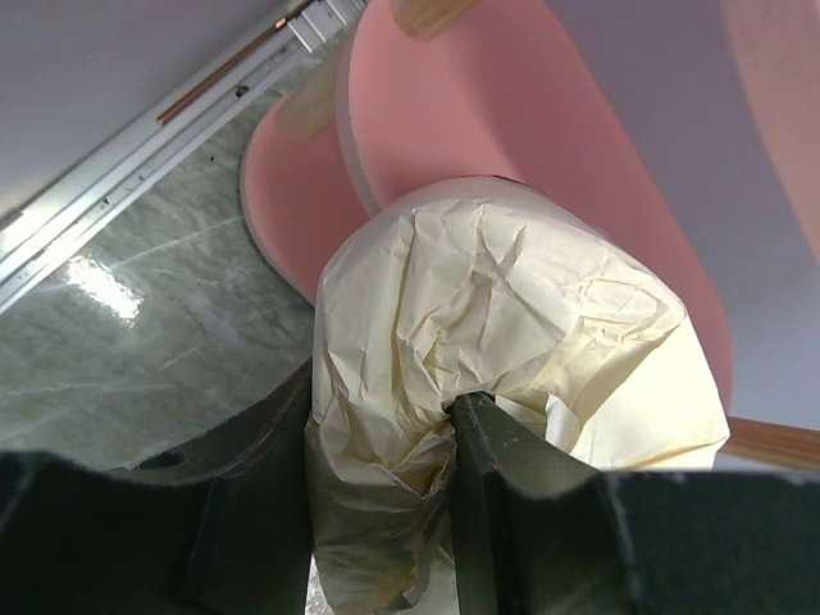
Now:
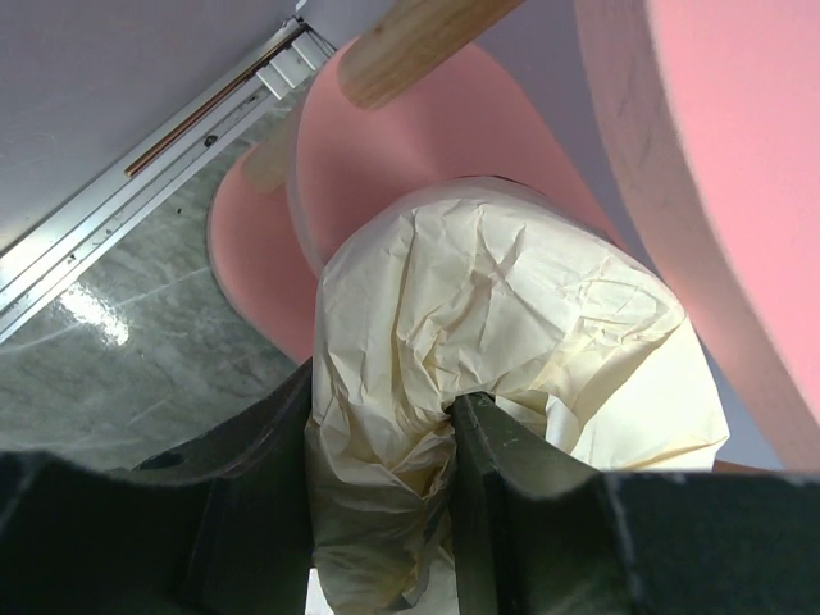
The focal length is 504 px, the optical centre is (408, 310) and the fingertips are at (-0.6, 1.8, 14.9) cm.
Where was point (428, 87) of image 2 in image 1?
[477, 20]
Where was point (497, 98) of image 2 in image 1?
[541, 38]
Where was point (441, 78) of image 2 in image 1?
[488, 14]
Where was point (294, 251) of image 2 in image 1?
[337, 200]
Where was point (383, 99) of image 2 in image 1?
[437, 26]
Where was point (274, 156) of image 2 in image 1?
[310, 103]
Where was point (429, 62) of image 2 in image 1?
out of view
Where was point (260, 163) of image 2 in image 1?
[295, 111]
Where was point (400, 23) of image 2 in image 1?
out of view
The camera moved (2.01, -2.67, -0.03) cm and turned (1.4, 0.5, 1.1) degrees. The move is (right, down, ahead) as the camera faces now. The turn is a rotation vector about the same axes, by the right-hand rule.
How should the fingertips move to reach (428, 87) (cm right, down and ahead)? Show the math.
In image 1: (477, 20)
Lens distortion: small
Without the rotation = (477, 20) rotated by (-1.4, -0.5, -1.1) degrees = (466, 35)
Parallax in y = 35 - 87 = -52 px
Pixels from centre = 35 - 310 = -275 px
Depth = (focal length * move down - pixels from centre * move ahead) / parallax = (504 * (-2.67) - (-275) * (-0.03)) / (-52) = (-1345.68 - 8.25) / (-52) = -1353.93 / (-52) = 26.0 cm
Right of the camera = (x - centre x) * depth / focal length = (428 - 408) * 26.0 / 504 = 1.0 cm
Down from the camera = (y - centre y) * depth / focal length = (87 - 310) * 26.0 / 504 = -11.5 cm
From the fingertips = (right, down, depth) - fingertips = (1.0, -11.5, 26.0) - (-0.6, 1.8, 14.9) = (1.6, -13.3, 11.1) cm
Between the fingers? no
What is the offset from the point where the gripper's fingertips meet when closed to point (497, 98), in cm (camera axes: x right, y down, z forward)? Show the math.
In image 1: (541, 38)
Lens distortion: small
Without the rotation = (541, 38) rotated by (-1.4, -0.5, -1.1) degrees = (530, 52)
Parallax in y = 52 - 98 = -46 px
Pixels from centre = 52 - 310 = -258 px
Depth = (focal length * move down - pixels from centre * move ahead) / parallax = (504 * (-2.67) - (-258) * (-0.03)) / (-46) = (-1345.68 - 7.74) / (-46) = -1353.42 / (-46) = 29.4 cm
Right of the camera ~ 5.3 cm
Down from the camera ~ -12.5 cm
From the fingertips = (right, down, depth) - fingertips = (5.3, -12.5, 29.4) - (-0.6, 1.8, 14.9) = (5.9, -14.3, 14.5) cm
Between the fingers? no
